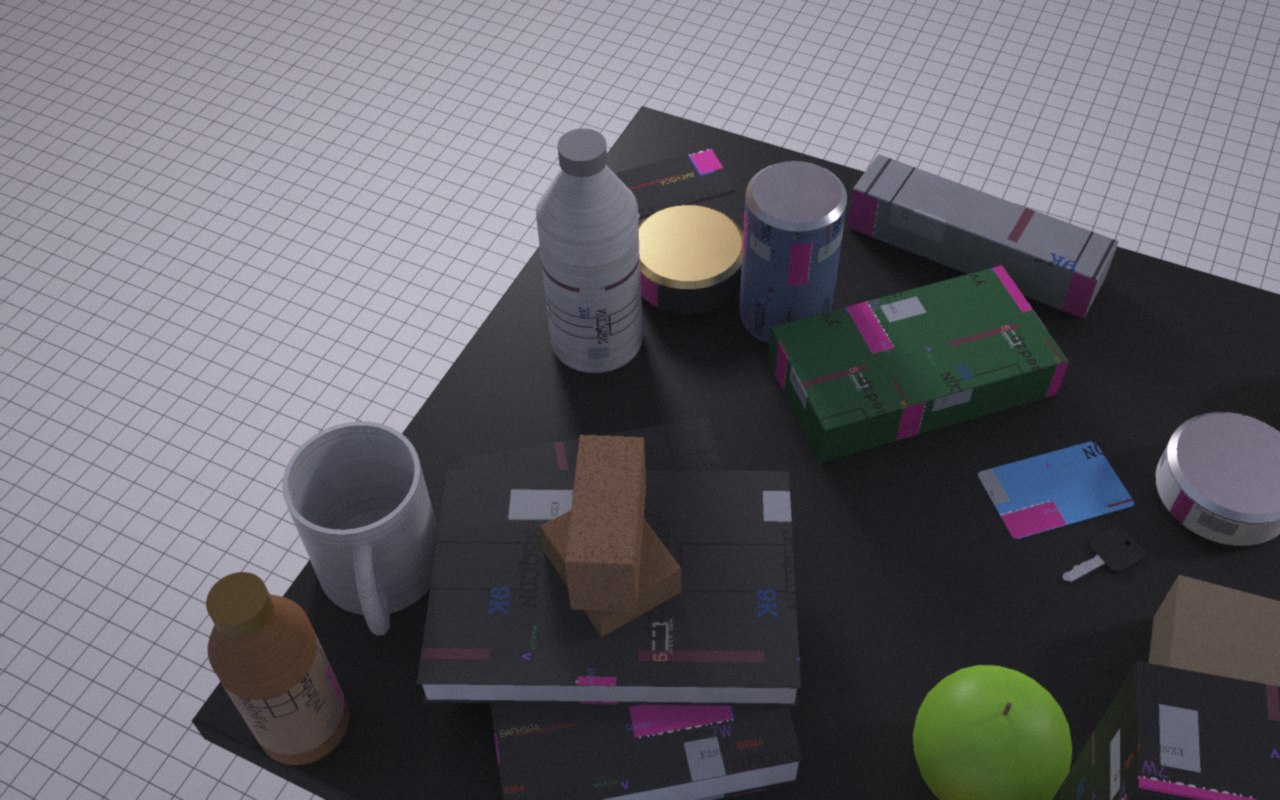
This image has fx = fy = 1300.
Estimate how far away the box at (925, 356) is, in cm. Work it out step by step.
Real size ~ 18.2 cm
Endpoints: (786, 397), (1042, 323)
Size in the image = sqrt((1042 - 786)**2 + (397 - 323)**2) = 266 px
Distance = focal length * real size / size in the image = 1300 * 18.2 / 266 = 88.9 cm
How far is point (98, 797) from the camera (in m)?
1.50
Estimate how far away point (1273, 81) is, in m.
2.23
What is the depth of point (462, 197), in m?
2.10
